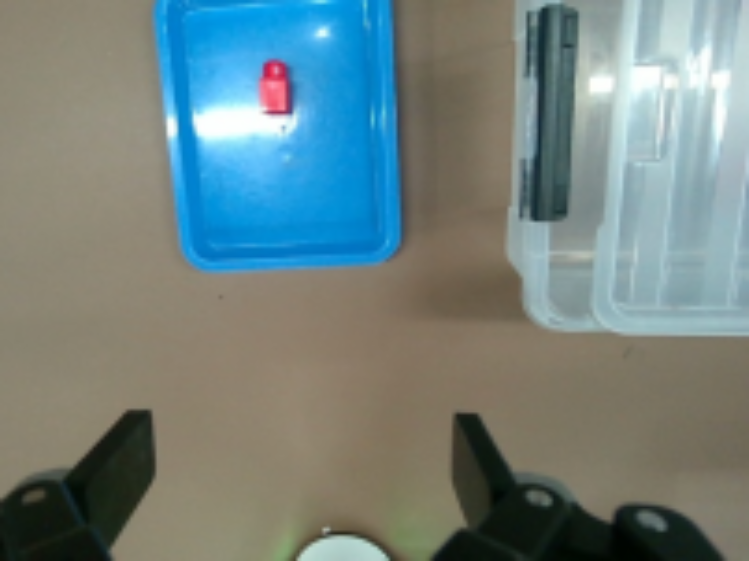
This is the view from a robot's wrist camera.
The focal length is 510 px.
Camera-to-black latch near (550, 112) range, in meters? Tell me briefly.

Close to 0.423 meters.

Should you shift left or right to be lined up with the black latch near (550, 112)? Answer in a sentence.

For the black latch near (550, 112), it's right.

